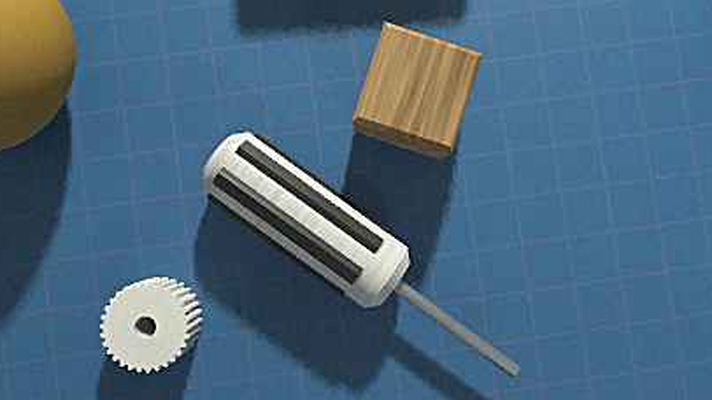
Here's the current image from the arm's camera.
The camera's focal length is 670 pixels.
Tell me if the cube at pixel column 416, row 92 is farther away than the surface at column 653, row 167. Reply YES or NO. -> NO.
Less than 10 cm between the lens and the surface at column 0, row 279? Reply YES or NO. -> NO.
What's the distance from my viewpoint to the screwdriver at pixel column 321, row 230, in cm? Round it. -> Roughly 18 cm.
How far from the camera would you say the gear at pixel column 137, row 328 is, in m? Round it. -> Roughly 0.19 m.
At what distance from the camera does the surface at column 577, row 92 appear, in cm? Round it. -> Roughly 20 cm.
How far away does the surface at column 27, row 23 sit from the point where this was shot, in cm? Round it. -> Roughly 16 cm.
